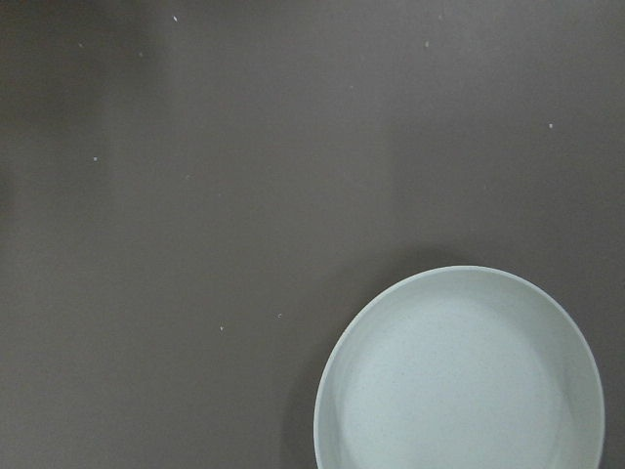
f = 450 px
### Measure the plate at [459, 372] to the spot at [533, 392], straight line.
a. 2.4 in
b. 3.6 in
a

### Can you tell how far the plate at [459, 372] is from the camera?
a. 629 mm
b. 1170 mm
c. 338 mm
c

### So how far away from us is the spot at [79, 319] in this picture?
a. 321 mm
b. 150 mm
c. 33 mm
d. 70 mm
a

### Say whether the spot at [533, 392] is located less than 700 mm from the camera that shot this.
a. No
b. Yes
b

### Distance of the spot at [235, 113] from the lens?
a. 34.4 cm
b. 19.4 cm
a

